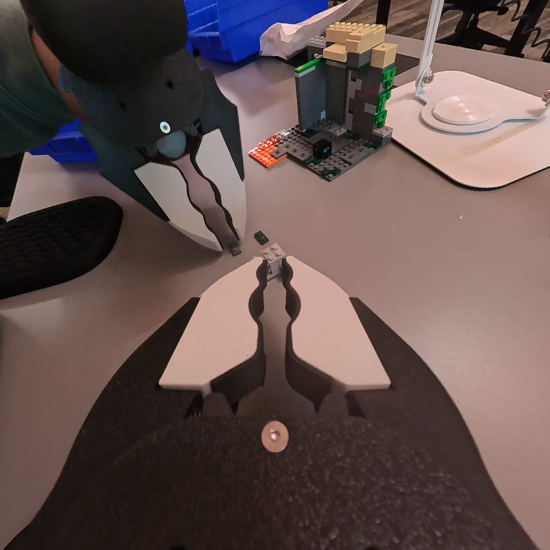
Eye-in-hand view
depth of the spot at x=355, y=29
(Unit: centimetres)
Estimated at 22.5 centimetres.
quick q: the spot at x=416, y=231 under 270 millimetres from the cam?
yes
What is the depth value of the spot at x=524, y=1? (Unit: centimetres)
It's 184.2 centimetres away.
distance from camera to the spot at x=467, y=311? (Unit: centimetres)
The spot at x=467, y=311 sits about 16.2 centimetres away.
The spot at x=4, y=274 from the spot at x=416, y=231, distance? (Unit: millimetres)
Around 416 millimetres.
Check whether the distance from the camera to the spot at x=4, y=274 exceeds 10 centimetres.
yes
